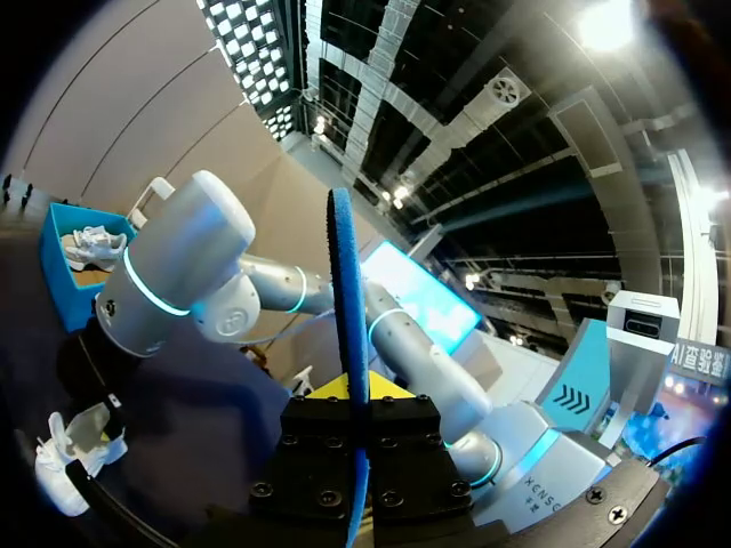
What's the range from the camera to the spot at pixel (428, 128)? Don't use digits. Four hundred ninety-three centimetres
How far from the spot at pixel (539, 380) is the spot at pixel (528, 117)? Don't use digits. Four hundred seventy-two centimetres
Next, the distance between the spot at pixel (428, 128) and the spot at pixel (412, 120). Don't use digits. Forty-nine centimetres
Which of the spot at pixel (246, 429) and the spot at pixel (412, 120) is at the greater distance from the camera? The spot at pixel (412, 120)
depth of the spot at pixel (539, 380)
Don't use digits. Two hundred centimetres
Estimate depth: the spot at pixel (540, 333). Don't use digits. Seven hundred forty centimetres
